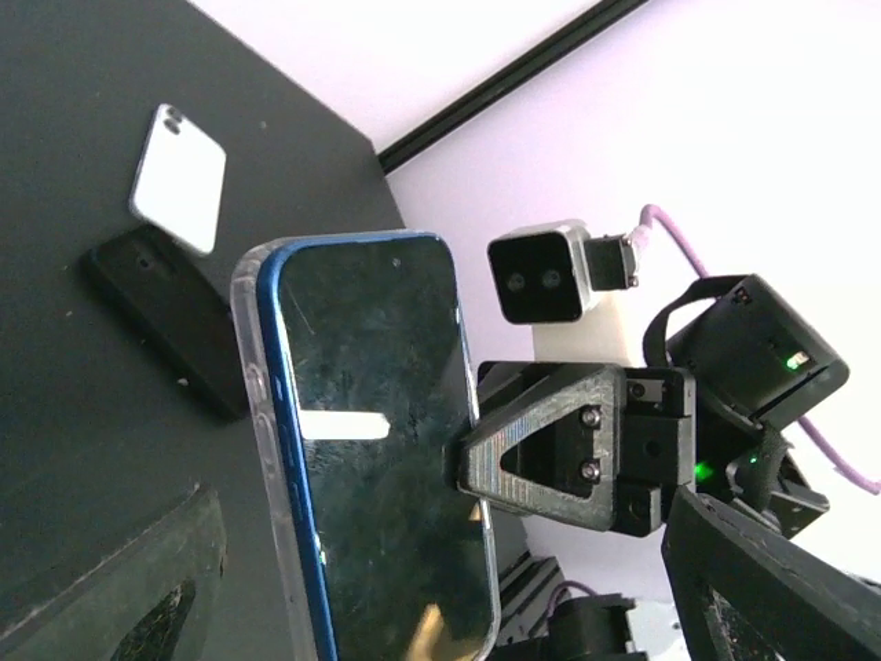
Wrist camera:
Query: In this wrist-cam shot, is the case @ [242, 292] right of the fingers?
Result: no
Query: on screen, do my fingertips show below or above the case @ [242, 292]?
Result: below
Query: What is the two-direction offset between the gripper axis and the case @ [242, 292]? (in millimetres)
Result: 47 millimetres left, then 26 millimetres up
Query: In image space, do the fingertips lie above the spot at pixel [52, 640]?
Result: yes
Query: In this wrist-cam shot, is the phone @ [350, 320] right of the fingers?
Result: no
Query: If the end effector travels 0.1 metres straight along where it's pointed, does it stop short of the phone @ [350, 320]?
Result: no
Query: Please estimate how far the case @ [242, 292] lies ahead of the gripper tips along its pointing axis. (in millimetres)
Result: 44 millimetres
